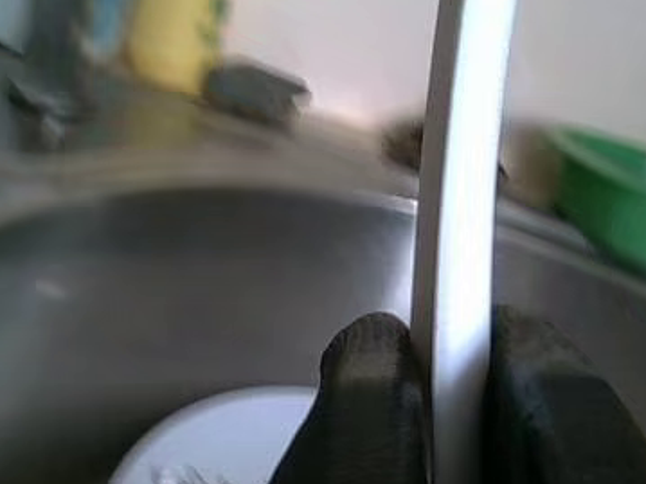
* **closest to lens, the point at (238, 326) or the white plate seen at (466, 188):** white plate seen at (466, 188)
* **farther of the point at (328, 403) and the point at (263, 6):** point at (263, 6)
* **farthest of the point at (607, 141) and the point at (533, 348):** point at (607, 141)
* **the point at (439, 375) to the white plate seen at (466, 188) dist (m):** 0.022
* **larger camera distance the point at (439, 375) or the point at (85, 108):** point at (85, 108)
* **the point at (607, 141) / the point at (328, 403) distance (m):** 0.442
* **true distance the point at (533, 348) to the point at (85, 108) (m):** 0.298
